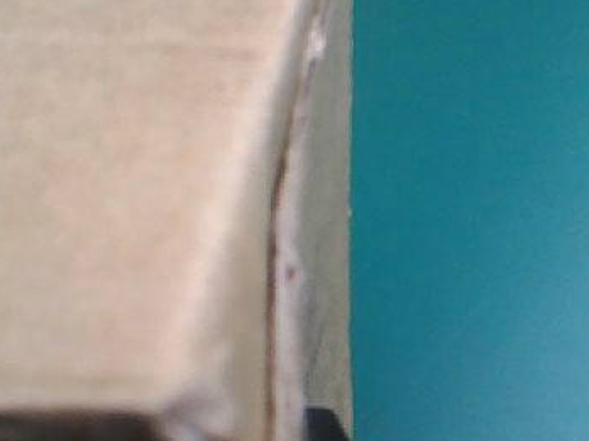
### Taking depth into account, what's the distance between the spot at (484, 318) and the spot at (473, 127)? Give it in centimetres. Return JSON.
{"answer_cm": 8.9}

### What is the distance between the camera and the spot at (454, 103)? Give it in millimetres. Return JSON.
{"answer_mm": 344}

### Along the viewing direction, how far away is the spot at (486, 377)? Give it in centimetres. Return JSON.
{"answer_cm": 26.5}

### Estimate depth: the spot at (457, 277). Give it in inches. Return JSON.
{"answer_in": 11.4}

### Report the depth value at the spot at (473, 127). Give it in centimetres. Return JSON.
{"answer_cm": 33.4}

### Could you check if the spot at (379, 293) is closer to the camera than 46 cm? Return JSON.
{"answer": true}

